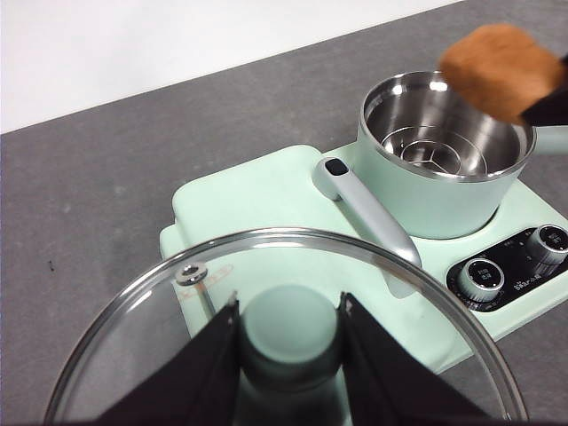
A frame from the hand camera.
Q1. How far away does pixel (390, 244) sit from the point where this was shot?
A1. Its depth is about 31 cm.

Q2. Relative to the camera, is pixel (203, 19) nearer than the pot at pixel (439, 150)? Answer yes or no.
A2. No.

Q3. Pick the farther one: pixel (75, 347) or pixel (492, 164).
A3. Pixel (492, 164), I'd say.

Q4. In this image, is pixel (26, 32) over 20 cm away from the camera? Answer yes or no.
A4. Yes.

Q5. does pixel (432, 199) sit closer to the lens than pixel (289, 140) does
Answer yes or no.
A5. Yes.

